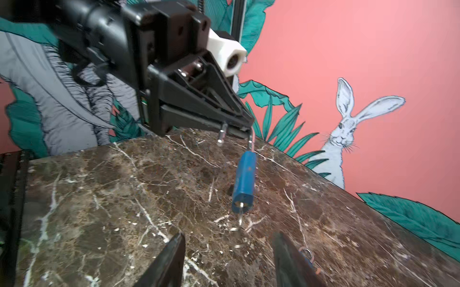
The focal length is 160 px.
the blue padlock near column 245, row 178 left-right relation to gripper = right
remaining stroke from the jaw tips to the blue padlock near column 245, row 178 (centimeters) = 3.5
